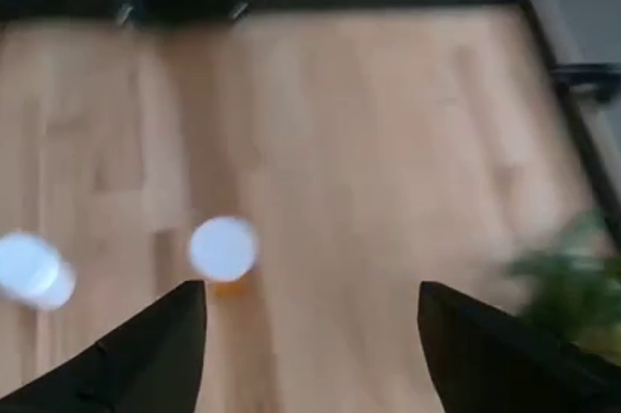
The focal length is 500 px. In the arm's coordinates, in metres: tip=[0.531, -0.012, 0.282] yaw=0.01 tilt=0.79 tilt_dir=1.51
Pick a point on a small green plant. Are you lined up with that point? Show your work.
Small green plant: at (582, 305)
Going straight down, the gripper lands at: (262, 397)
Error right in the picture: about 0.203 m
Error up in the picture: about 0.049 m
Picture right, in the arm's axes = (cos(yaw), sin(yaw)) = (cos(0.01), sin(0.01)) = (1.000, 0.010)
Picture up, in the arm's axes = (-sin(yaw), cos(yaw)) = (-0.010, 1.000)
Move = error right * picture right + error up * picture up = 0.203 * (1.000, 0.010) + 0.049 * (-0.010, 1.000) = (0.203, 0.051) m
New position = tip + move = (0.531, -0.012) + (0.203, 0.051) = (0.734, 0.039) m
Length of the move = sqrt(0.203^2 + 0.051^2) = 0.209 m
Lined up (within 0.02 m)? 0.209 >= 0.02, so no
